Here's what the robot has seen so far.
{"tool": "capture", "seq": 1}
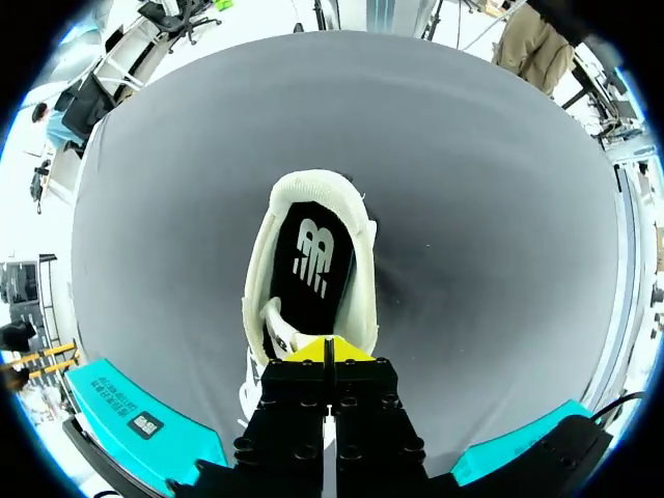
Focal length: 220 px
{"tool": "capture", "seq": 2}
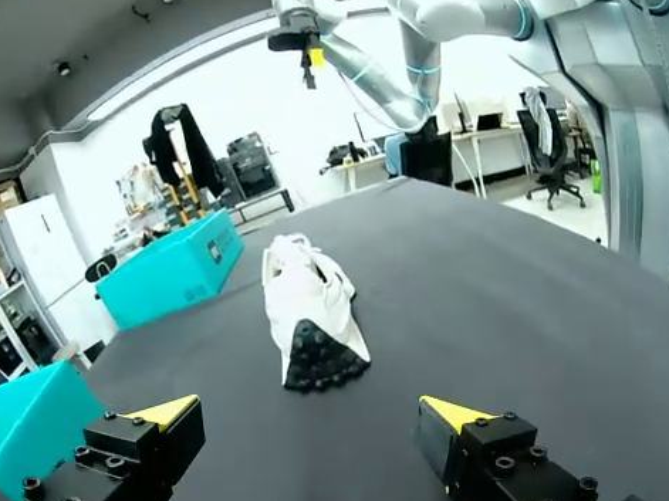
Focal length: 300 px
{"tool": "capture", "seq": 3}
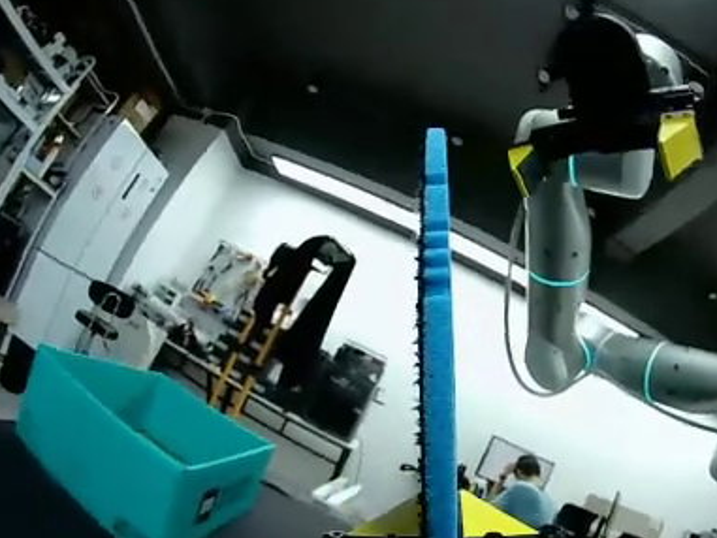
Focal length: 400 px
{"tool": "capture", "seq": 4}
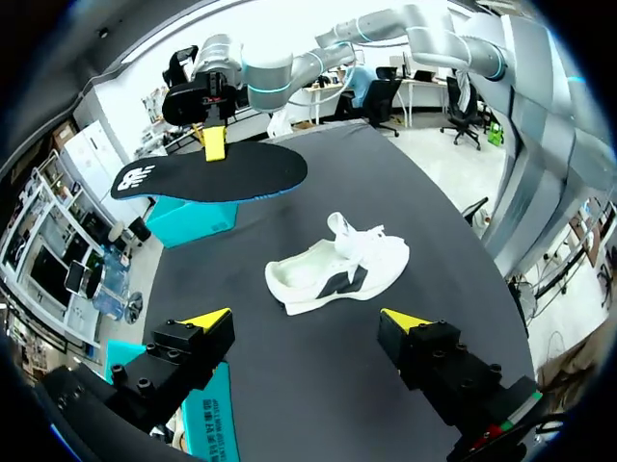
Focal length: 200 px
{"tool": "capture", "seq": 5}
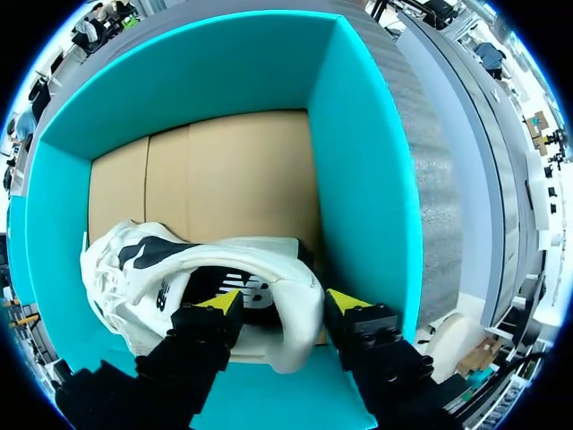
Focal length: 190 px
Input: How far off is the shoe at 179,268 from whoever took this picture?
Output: 9.7 centimeters
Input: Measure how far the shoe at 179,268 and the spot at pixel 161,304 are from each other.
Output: 2.8 centimeters
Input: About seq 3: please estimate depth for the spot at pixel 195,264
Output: 365.3 centimeters
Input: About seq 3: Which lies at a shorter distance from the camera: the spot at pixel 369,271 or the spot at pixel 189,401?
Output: the spot at pixel 189,401
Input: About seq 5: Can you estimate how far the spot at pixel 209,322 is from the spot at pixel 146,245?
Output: 10.3 centimeters
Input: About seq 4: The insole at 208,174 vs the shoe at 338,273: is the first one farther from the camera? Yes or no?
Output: no
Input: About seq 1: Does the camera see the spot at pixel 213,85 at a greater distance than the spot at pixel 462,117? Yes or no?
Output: yes
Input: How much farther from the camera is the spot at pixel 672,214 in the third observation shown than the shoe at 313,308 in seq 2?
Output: 174.9 centimeters
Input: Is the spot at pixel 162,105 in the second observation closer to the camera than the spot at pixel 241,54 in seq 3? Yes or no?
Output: yes
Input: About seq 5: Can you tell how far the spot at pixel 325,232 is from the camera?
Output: 18.8 centimeters
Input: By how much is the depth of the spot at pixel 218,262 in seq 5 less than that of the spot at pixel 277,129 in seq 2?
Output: 300.3 centimeters
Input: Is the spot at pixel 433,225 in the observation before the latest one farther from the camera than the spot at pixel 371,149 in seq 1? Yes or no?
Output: yes
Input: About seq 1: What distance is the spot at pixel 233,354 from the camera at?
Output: 22.0 centimeters
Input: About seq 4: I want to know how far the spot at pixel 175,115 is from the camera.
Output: 21.1 centimeters
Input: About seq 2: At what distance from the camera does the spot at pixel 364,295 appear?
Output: 41.5 centimeters
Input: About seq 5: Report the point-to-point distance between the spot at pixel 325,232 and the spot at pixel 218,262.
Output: 11.8 centimeters
